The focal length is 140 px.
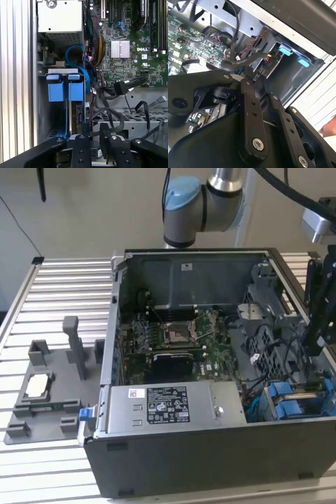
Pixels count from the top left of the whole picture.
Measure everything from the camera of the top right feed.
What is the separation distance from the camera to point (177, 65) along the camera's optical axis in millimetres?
331

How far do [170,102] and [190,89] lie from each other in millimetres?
15

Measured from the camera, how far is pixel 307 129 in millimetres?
100

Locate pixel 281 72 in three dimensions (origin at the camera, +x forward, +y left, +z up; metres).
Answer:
(0.279, -0.059, 0.024)

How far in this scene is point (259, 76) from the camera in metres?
0.15

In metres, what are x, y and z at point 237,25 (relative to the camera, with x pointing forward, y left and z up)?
(0.210, 0.022, 0.090)

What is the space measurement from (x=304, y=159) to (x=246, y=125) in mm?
33

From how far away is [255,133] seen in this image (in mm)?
69

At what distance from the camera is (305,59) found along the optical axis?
186 mm

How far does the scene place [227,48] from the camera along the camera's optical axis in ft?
1.03

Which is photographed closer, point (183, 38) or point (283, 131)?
point (283, 131)

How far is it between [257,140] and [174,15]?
0.32 metres

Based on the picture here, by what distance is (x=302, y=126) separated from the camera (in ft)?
0.34

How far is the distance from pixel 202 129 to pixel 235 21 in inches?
7.33

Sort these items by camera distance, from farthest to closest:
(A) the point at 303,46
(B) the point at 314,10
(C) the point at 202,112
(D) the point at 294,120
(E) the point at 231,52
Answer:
1. (C) the point at 202,112
2. (E) the point at 231,52
3. (A) the point at 303,46
4. (B) the point at 314,10
5. (D) the point at 294,120

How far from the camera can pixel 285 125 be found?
0.280 ft

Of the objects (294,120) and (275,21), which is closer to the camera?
(294,120)
